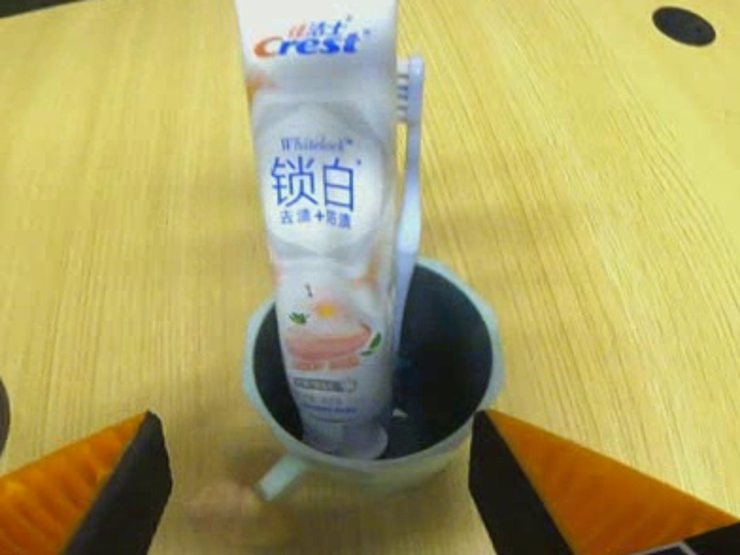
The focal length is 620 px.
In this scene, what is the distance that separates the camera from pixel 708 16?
39.5cm

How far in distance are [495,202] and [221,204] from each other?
145 mm

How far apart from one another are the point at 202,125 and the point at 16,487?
0.941ft

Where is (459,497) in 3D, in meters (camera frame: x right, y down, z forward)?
(0.038, 0.103, 0.234)

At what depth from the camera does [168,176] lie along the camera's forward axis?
1.075ft

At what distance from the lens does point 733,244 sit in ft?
0.950

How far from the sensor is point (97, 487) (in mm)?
116

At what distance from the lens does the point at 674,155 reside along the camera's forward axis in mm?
324

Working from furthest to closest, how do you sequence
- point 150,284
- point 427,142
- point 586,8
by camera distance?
point 586,8, point 427,142, point 150,284

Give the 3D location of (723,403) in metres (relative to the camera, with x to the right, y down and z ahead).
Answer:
(0.165, 0.074, 0.245)

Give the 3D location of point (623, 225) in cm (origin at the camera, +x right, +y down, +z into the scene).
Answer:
(13.4, -2.6, 30.1)

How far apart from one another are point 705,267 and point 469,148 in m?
0.152

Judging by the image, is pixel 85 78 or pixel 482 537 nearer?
pixel 482 537

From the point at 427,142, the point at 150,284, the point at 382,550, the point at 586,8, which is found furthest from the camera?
the point at 586,8

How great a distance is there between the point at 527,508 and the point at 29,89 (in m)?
0.426

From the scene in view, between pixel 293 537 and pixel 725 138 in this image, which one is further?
pixel 725 138

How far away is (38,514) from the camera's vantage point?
0.334ft

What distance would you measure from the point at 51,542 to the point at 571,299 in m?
0.245

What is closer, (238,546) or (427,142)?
(238,546)

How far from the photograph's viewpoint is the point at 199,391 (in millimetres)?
262

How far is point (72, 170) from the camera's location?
1.081ft

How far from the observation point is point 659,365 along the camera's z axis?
258mm

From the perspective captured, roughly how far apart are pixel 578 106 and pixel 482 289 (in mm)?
158
